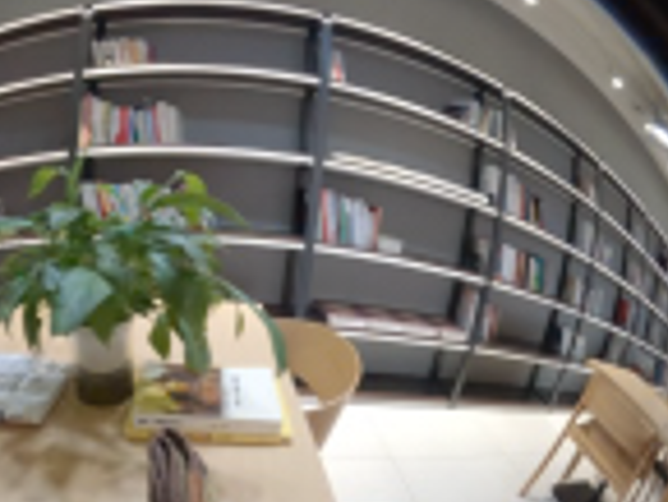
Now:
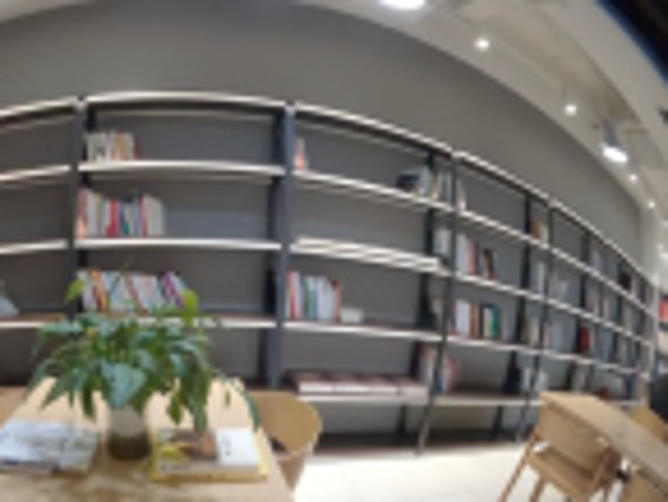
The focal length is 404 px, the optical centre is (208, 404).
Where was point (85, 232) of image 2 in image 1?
[90, 141]
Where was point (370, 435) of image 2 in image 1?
[401, 379]
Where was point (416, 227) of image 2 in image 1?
[463, 161]
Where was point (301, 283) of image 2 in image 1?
[336, 203]
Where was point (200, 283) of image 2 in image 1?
[219, 192]
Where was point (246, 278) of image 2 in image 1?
[273, 195]
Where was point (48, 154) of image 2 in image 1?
[51, 65]
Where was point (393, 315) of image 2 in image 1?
[435, 251]
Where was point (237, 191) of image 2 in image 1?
[265, 101]
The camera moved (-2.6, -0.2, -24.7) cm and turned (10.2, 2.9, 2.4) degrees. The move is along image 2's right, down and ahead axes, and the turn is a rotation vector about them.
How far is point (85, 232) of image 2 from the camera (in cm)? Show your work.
Match in image 1: (90, 141)
Lens distortion: too large to triangulate
Depth ≈ 190.9 cm
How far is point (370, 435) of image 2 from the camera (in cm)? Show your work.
Match in image 1: (401, 379)
Lens distortion: too large to triangulate
Depth ≈ 267.9 cm
